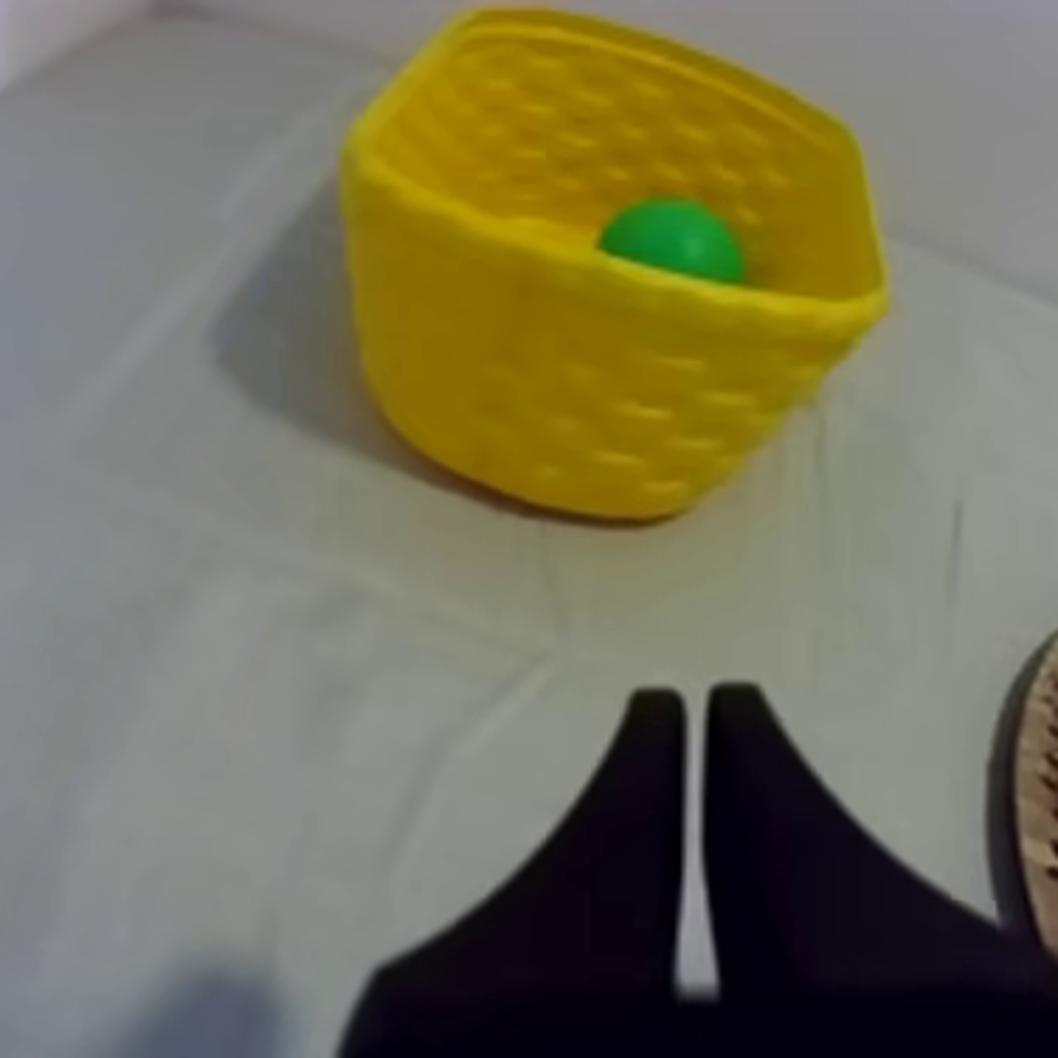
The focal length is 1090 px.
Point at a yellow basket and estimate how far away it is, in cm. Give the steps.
Location: (581, 381)
Edges: (342, 161), (828, 370)
Apparent size = sqrt((828 - 342)^2 + (370 - 161)^2) = 529 px
Real size: about 17.8 cm
Distance = focal length * real size / apparent size = 1090 * 17.8 / 529 = 36.7 cm
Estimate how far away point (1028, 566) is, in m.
0.47
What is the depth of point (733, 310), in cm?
33.2
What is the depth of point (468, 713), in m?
0.34
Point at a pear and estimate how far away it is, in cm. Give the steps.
Location: (676, 237)
Edges: (612, 222), (742, 250)
Apparent size = sqrt((742 - 612)^2 + (250 - 222)^2) = 133 px
Real size: about 5.8 cm
Distance = focal length * real size / apparent size = 1090 * 5.8 / 133 = 47.5 cm
